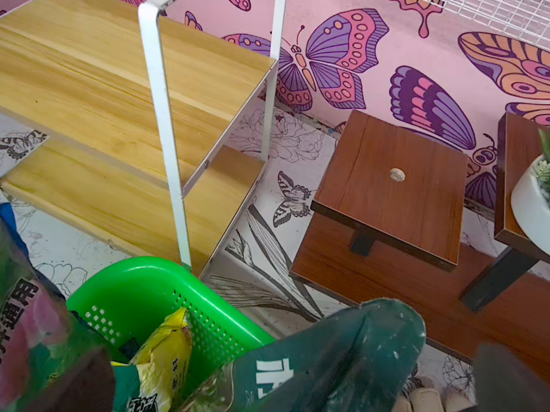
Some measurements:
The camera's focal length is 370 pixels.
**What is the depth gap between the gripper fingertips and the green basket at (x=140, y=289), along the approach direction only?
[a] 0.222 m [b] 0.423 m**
[a]

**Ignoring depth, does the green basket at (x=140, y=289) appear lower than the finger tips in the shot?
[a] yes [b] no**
[b]

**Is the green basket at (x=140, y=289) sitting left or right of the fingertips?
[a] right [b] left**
[b]

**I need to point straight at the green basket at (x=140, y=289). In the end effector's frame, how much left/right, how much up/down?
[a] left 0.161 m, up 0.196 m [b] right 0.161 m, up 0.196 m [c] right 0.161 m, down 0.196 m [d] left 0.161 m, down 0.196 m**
[d]

